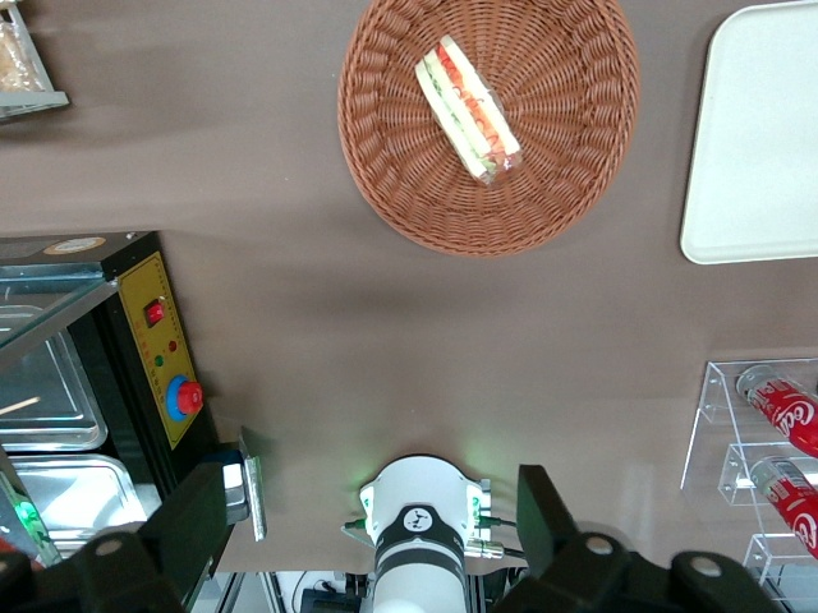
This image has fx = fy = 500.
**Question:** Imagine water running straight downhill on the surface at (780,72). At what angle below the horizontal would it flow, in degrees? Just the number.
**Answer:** 0

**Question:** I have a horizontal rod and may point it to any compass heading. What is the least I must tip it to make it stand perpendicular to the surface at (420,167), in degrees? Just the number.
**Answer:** 89

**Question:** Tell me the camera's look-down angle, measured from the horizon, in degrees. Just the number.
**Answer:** 65

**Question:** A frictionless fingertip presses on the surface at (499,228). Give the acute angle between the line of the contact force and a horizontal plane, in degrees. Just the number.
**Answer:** 37

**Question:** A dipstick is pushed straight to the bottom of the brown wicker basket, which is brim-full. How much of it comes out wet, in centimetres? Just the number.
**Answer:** 4.5

